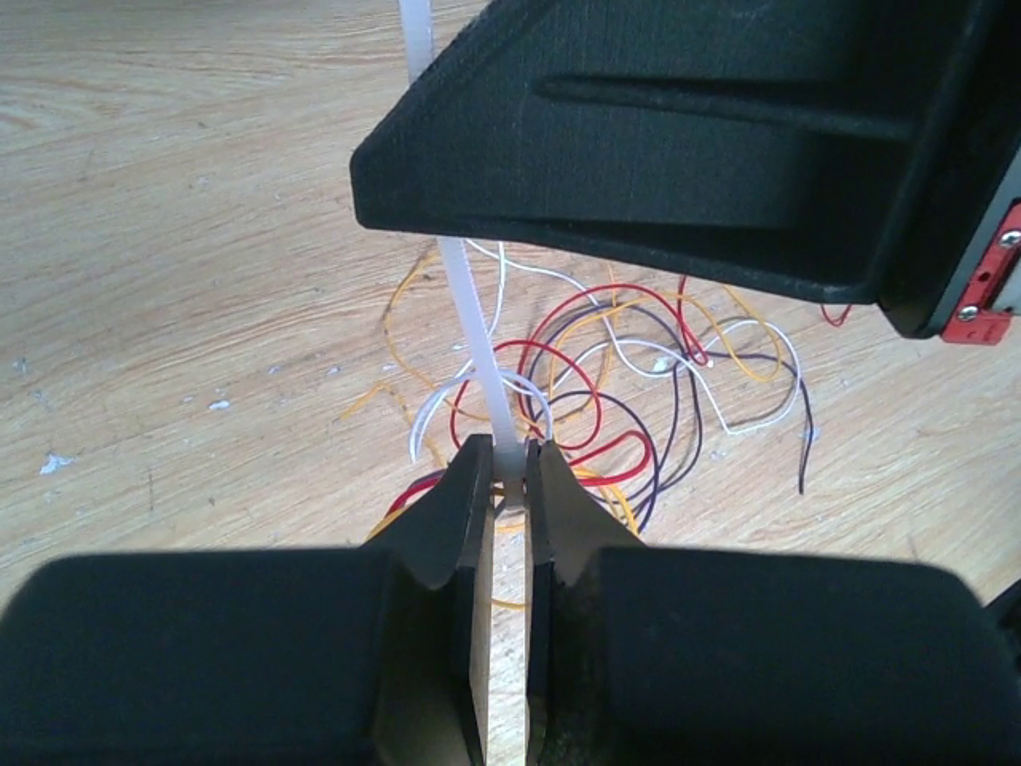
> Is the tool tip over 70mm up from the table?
yes
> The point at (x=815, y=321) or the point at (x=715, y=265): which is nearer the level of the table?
the point at (x=815, y=321)
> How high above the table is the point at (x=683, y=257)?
229mm
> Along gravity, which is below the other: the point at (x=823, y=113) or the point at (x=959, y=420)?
the point at (x=959, y=420)
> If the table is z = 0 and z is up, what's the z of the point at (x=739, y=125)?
239mm
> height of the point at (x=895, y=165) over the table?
253mm
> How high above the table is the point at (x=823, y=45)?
249mm
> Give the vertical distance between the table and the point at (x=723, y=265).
233mm
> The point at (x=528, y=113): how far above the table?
228mm
